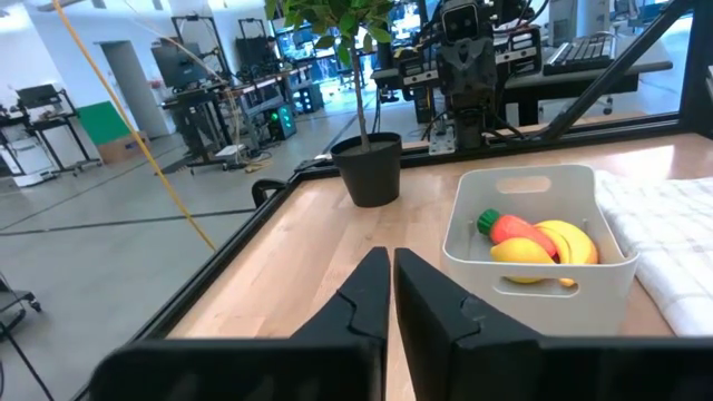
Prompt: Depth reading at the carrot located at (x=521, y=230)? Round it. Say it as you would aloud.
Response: thirty-seven centimetres

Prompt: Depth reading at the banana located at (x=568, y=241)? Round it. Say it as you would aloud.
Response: thirty-five centimetres

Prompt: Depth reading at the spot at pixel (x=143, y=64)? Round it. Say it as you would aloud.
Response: five hundred thirty-four centimetres

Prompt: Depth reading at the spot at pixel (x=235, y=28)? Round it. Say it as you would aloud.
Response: five hundred five centimetres

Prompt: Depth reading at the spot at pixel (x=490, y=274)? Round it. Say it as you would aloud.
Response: twenty-seven centimetres

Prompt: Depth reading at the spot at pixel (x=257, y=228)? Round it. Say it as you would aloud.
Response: sixty-one centimetres

